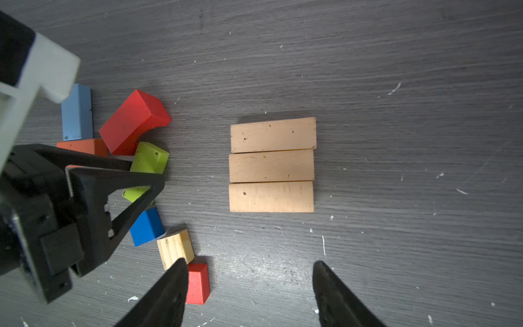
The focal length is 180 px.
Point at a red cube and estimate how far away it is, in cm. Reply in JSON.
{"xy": [197, 297], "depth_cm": 8.2}
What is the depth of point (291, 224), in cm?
16.9
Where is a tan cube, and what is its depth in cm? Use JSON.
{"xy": [175, 247], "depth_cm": 18.5}
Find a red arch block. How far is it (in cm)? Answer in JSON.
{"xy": [142, 114], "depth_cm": 17.1}
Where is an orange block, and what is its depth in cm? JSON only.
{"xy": [93, 147], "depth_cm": 19.5}
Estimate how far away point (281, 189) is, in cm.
15.7
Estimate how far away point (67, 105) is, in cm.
21.3
